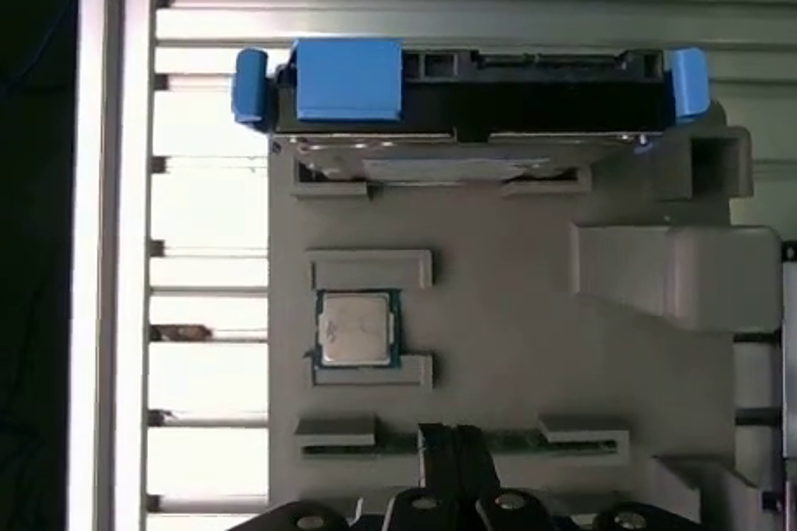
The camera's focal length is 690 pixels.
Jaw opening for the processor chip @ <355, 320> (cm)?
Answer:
About 3.3 cm.
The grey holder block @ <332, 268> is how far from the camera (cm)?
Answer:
Approximately 31.0 cm.
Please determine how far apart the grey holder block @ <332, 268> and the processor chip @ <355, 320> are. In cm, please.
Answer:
Straight line: 2.6 cm.
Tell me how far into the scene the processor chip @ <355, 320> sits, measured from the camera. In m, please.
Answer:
About 0.310 m from the camera.
